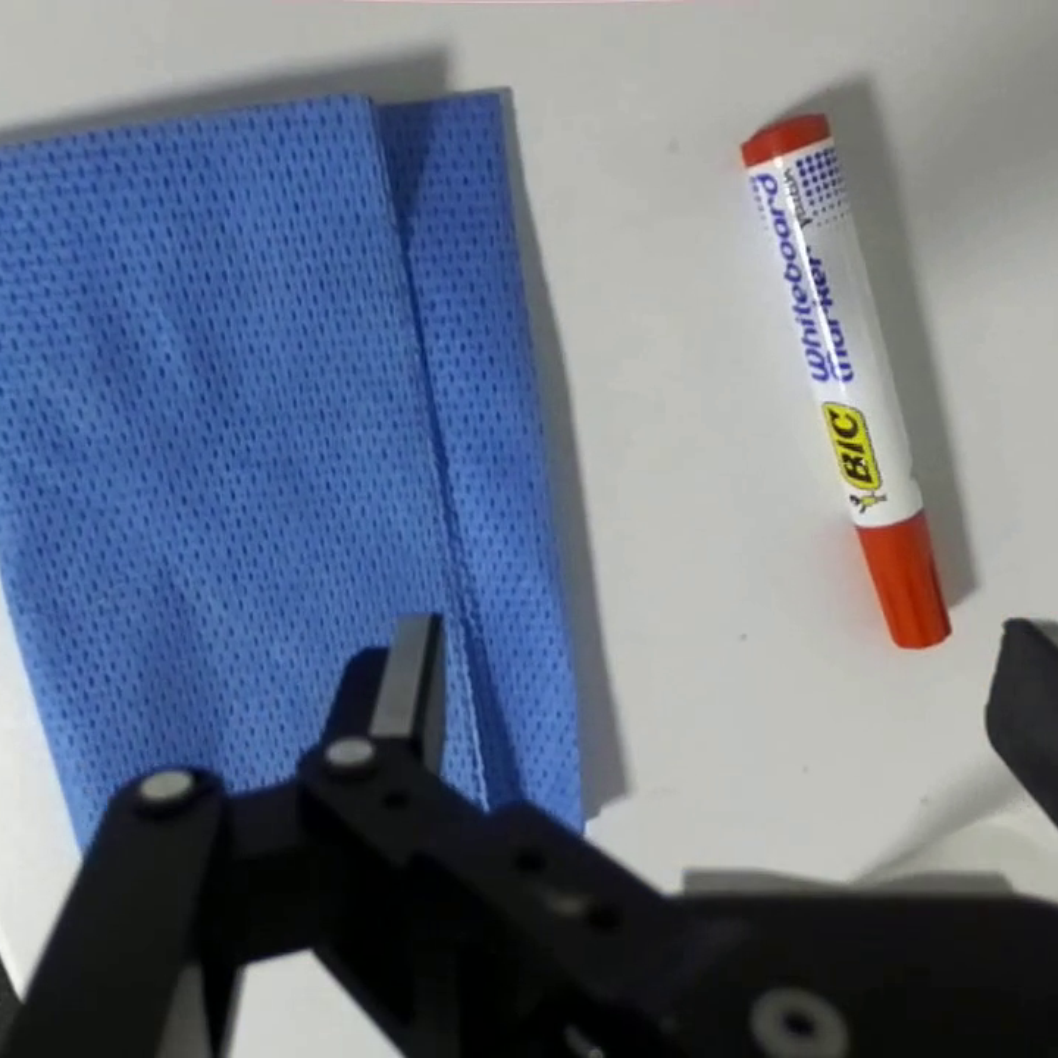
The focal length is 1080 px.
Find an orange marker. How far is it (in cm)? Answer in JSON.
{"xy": [842, 354], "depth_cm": 25.4}
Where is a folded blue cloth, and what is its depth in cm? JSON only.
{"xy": [194, 426], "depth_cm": 25.5}
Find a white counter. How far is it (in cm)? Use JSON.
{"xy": [670, 440], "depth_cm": 27.4}
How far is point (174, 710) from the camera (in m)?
0.270
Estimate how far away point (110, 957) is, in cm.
8.5
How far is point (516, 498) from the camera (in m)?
0.266
